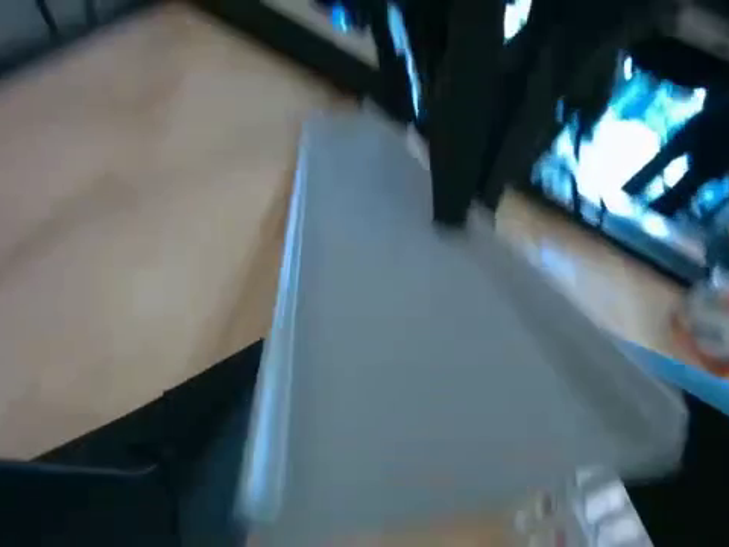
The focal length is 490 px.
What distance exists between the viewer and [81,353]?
0.194 meters

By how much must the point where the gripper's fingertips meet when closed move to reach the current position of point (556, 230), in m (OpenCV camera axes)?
(0.175, -0.062, 0.374)

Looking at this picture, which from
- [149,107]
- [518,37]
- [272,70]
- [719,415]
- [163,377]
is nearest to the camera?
[719,415]

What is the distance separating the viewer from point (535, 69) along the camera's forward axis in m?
0.109

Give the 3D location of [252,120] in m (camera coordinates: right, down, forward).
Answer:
(-0.079, -0.109, 0.358)

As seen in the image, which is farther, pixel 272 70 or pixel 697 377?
pixel 272 70

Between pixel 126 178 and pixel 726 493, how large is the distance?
0.277 meters

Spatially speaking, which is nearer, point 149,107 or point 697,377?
point 697,377

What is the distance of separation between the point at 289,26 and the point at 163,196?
0.278m

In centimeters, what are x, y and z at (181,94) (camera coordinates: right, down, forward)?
(-12.2, -12.0, 33.9)

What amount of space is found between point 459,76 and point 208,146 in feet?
0.781

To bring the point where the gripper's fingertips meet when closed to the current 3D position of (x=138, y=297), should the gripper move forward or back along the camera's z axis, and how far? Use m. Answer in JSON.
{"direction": "forward", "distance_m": 0.113}

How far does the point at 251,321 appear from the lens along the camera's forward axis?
0.792ft

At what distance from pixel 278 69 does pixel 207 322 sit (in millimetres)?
289

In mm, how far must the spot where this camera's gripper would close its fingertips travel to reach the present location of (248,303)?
159

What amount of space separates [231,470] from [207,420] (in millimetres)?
13

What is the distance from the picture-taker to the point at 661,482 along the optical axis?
0.247 ft

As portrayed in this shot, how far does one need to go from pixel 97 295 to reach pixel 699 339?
1.654 ft

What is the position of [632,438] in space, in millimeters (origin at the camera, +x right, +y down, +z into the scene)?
(47, 29, 82)

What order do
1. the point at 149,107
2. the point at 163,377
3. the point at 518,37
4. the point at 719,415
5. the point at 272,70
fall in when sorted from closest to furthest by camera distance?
1. the point at 719,415
2. the point at 518,37
3. the point at 163,377
4. the point at 149,107
5. the point at 272,70

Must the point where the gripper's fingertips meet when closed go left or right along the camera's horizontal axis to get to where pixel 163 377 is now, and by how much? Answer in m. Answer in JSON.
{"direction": "left", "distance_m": 0.099}

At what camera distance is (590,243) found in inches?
19.70

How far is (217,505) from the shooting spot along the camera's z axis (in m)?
0.073

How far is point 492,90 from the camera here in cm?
11.0

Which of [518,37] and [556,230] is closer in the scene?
[518,37]

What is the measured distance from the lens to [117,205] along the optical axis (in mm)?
250

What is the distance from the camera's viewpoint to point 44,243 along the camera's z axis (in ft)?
0.717
